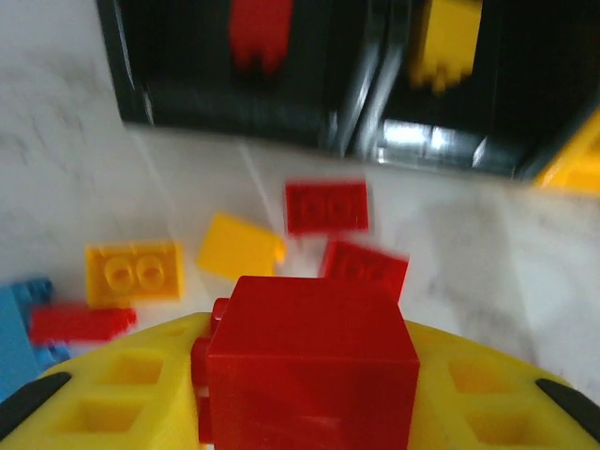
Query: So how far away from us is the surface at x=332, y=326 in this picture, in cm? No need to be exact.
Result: Around 7 centimetres.
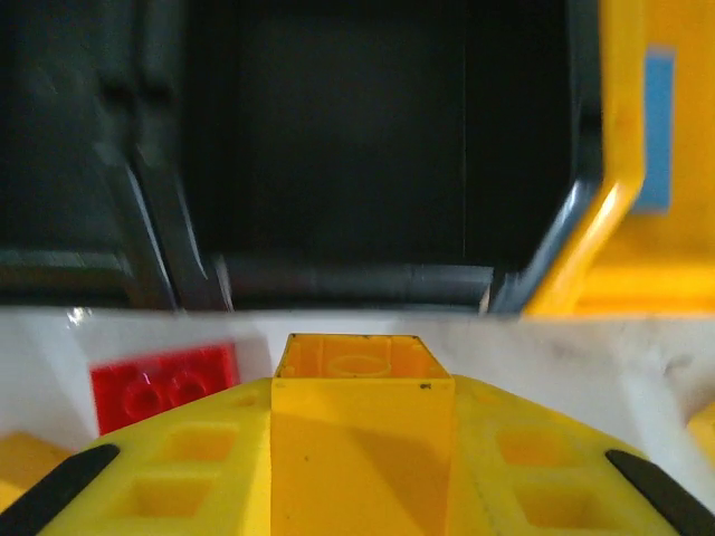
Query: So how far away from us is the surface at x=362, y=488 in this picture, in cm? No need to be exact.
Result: Around 7 centimetres.
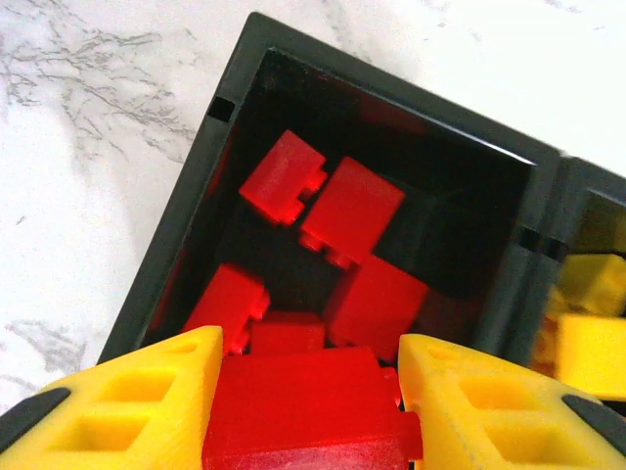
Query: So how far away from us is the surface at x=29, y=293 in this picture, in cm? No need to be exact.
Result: Around 18 centimetres.
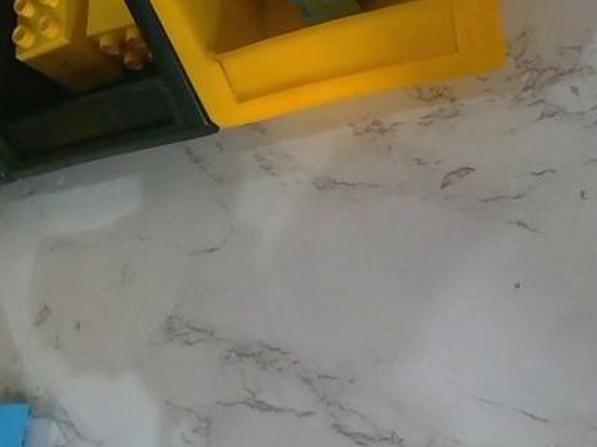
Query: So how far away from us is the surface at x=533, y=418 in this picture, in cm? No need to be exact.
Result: Around 19 centimetres.
